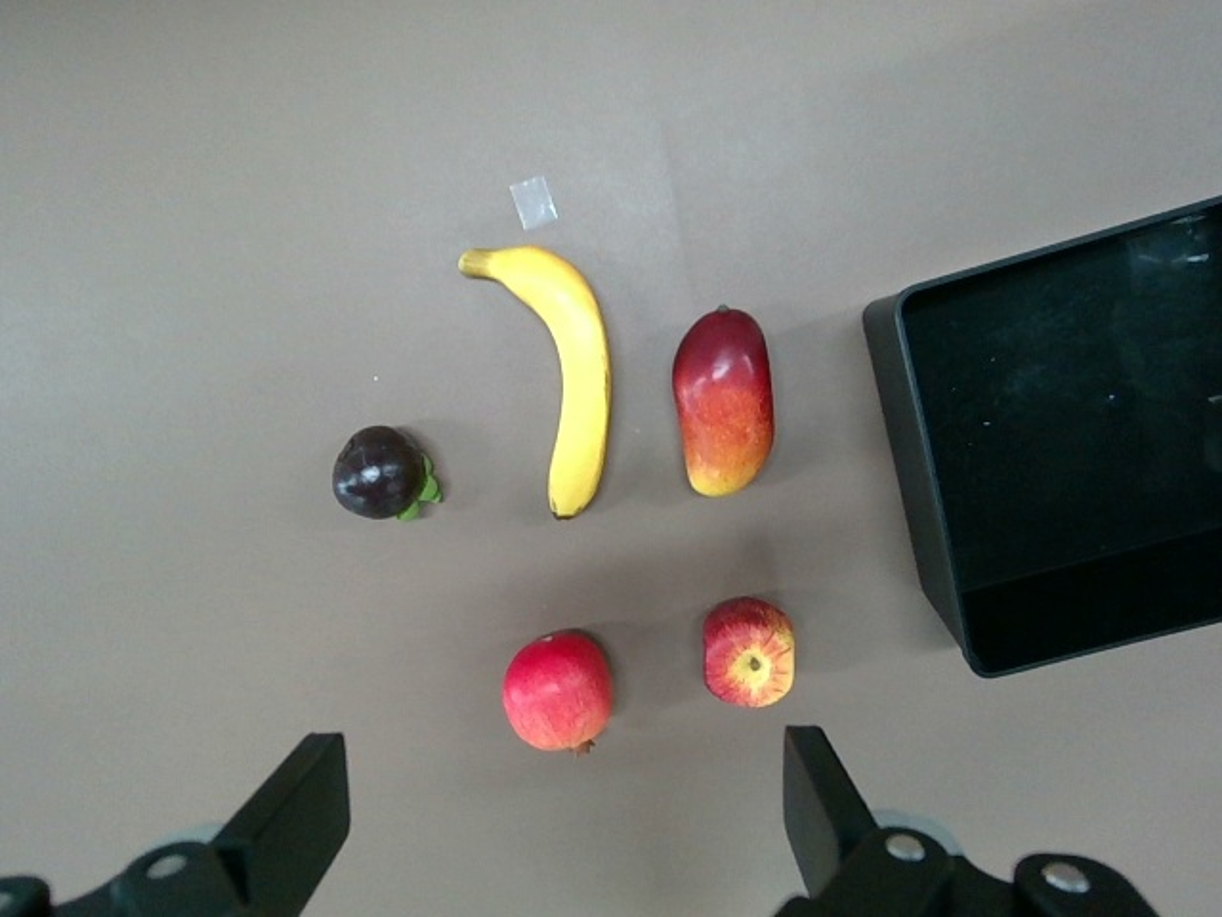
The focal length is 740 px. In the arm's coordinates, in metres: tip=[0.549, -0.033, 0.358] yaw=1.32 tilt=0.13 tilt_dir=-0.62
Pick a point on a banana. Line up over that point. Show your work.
Banana: at (531, 272)
Going straight down, the gripper lands at: (627, 444)
Offset right in the picture ≈ -0.058 m
Offset up in the picture ≈ 0.118 m
Picture right, in the arm's axes = (cos(yaw), sin(yaw)) = (cos(1.32), sin(1.32)) = (0.248, 0.969)
Picture up, in the arm's axes = (-sin(yaw), cos(yaw)) = (-0.969, 0.248)
Move = offset right × picture right + offset up × picture up = -0.058 × (0.248, 0.969) + 0.118 × (-0.969, 0.248) = (-0.129, -0.027) m
Target = tip + move = (0.549, -0.033) + (-0.129, -0.027) = (0.420, -0.060) m
Length of the move = √((-0.129)² + (-0.027)²) = 0.132 m
Lined up already (within 0.02 m)? 0.132 ≥ 0.02, so no
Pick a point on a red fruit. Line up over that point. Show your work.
Red fruit: at (558, 692)
Going straight down, the gripper lands at: (627, 444)
Offset right in the picture ≈ -0.045 m
Offset up in the picture ≈ -0.155 m
Picture right, in the arm's axes = (cos(yaw), sin(yaw)) = (cos(1.32), sin(1.32)) = (0.248, 0.969)
Picture up, in the arm's axes = (-sin(yaw), cos(yaw)) = (-0.969, 0.248)
Move = offset right × picture right + offset up × picture up = -0.045 × (0.248, 0.969) + (-0.155) × (-0.969, 0.248) = (0.139, -0.082) m
Target = tip + move = (0.549, -0.033) + (0.139, -0.082) = (0.688, -0.115) m
Length of the move = √(0.139² + (-0.082)²) = 0.161 m
Lined up already (within 0.02 m)? 0.161 ≥ 0.02, so no
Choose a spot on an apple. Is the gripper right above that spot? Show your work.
Apple: at (749, 631)
Going straight down, the gripper lands at: (627, 444)
Offset right in the picture ≈ 0.081 m
Offset up in the picture ≈ -0.114 m
Picture right, in the arm's axes = (cos(yaw), sin(yaw)) = (cos(1.32), sin(1.32)) = (0.248, 0.969)
Picture up, in the arm's axes = (-sin(yaw), cos(yaw)) = (-0.969, 0.248)
Move = offset right × picture right + offset up × picture up = 0.081 × (0.248, 0.969) + (-0.114) × (-0.969, 0.248) = (0.131, 0.050) m
Target = tip + move = (0.549, -0.033) + (0.131, 0.050) = (0.680, 0.017) m
Length of the move = √(0.131² + 0.050²) = 0.140 m
Lined up (within 0.02 m)? 0.140 ≥ 0.02, so no
